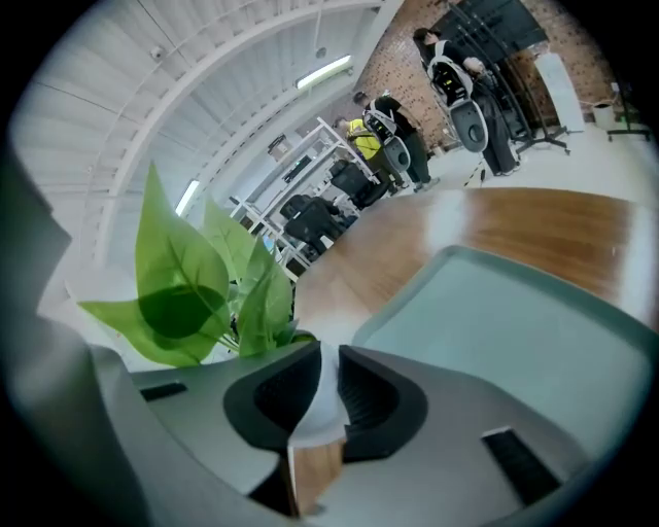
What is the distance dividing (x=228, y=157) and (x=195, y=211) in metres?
1.39

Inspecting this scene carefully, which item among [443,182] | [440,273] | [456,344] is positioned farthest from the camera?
[443,182]

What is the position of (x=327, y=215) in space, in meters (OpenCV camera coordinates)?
(-0.016, -0.496, 1.608)

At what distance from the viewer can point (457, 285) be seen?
0.602 feet

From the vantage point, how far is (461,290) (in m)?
0.17

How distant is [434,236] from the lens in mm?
293

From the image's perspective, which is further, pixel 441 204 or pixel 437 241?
pixel 441 204

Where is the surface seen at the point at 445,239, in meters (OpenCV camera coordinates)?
(0.226, -0.045, 0.262)

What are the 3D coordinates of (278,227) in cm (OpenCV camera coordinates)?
(-95.1, -64.5, 279.4)

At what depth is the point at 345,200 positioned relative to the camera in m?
2.25

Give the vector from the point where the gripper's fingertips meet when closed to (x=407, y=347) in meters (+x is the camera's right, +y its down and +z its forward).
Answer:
(0.112, 0.062, 0.077)

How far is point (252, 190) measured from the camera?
2440 mm

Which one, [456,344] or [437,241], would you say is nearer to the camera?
[456,344]

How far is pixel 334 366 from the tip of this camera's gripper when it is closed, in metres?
0.20

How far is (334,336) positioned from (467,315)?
0.25 m

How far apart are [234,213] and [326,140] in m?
2.21

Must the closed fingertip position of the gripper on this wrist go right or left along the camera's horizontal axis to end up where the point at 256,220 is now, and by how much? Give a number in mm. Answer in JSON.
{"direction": "left", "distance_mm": 1271}

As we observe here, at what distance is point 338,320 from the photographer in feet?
1.11

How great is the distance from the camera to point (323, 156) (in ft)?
8.09

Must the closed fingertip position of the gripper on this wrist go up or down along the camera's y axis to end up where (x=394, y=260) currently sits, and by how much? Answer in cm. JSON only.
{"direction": "up", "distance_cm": 5.7}

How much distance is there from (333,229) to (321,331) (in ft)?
4.76

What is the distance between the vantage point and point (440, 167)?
2.27m

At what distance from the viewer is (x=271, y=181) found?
2822mm

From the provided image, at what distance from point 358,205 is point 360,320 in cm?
222.3

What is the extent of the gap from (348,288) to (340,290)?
0.03 meters

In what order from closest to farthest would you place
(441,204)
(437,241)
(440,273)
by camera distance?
(440,273) < (437,241) < (441,204)
